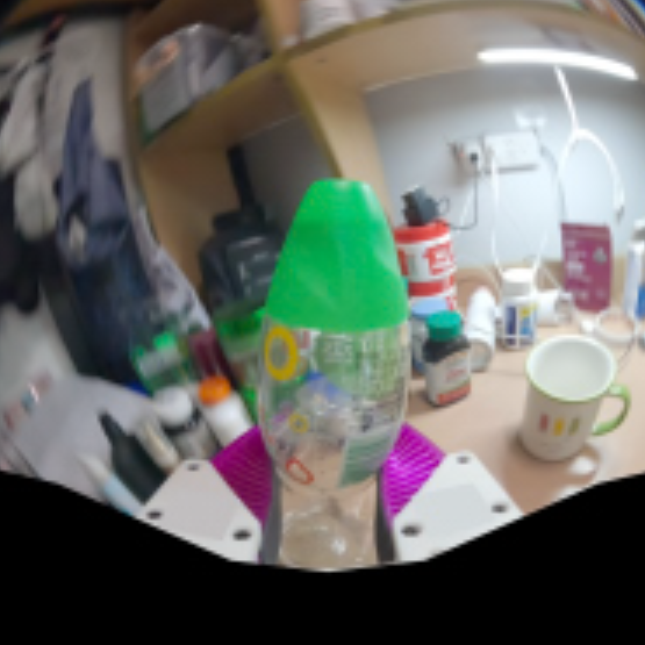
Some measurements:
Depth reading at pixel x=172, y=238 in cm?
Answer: 54.4cm
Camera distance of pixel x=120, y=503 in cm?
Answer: 21.2cm
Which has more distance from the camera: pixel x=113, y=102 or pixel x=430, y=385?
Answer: pixel x=113, y=102
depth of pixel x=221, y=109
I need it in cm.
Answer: 37.9cm
